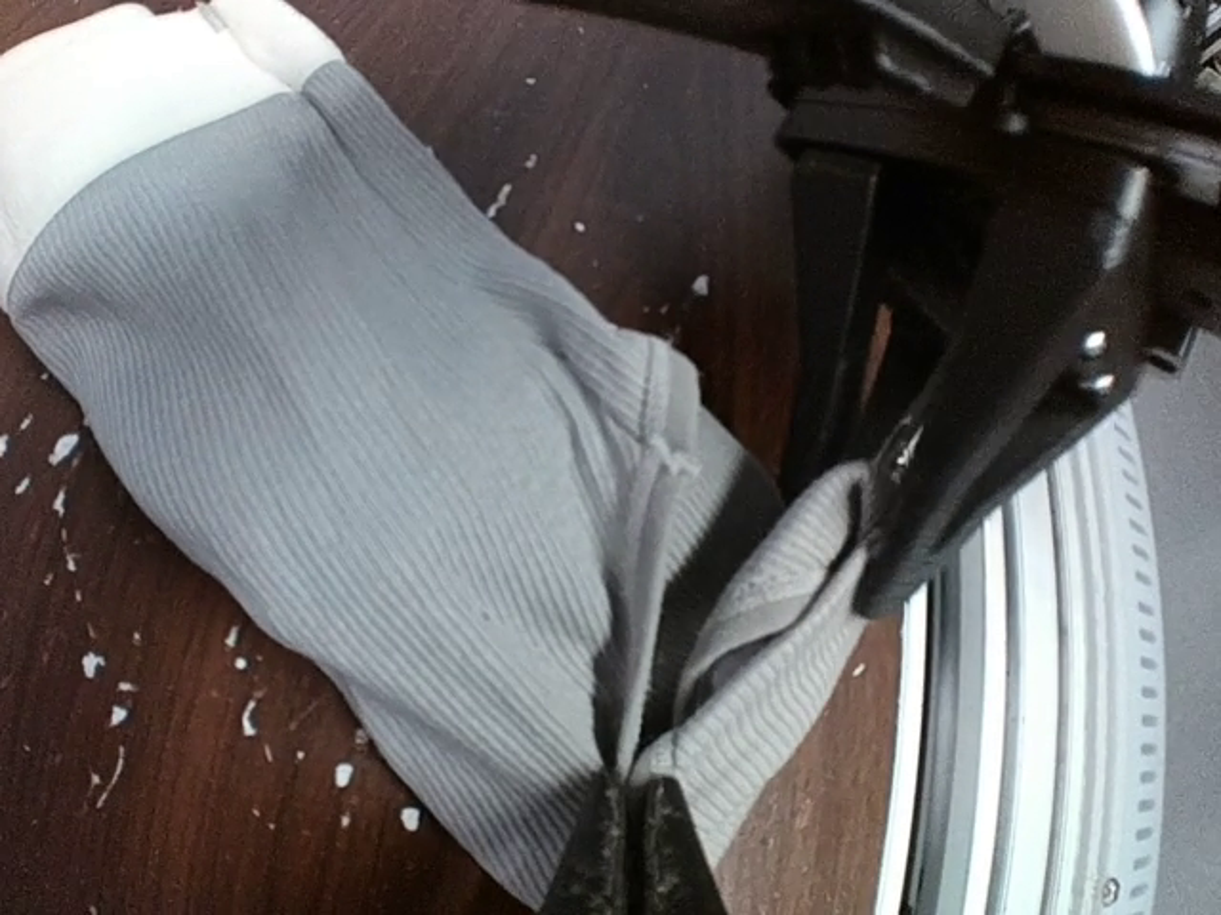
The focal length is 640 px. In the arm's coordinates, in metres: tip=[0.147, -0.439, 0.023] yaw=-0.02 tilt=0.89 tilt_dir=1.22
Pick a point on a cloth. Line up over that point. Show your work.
Cloth: pixel (468, 490)
Where the gripper would land: (606, 795)
Error right in the image: about -0.030 m
Error up in the image: about 0.046 m
Image right, in the arm's axes = (cos(yaw), sin(yaw)) = (cos(-0.02), sin(-0.02)) = (1.000, -0.020)
Image up, in the arm's axes = (-sin(yaw), cos(yaw)) = (0.020, 1.000)
Move = error right * image right + error up * image up = -0.030 * (1.000, -0.020) + 0.046 * (0.020, 1.000) = (-0.029, 0.047) m
New position = tip + move = (0.147, -0.439) + (-0.029, 0.047) = (0.118, -0.392) m
Distance to move = sqrt((-0.029)^2 + 0.047^2) = 0.055 m
Lined up before moving (within 0.02 m)? 0.055 >= 0.02, so no
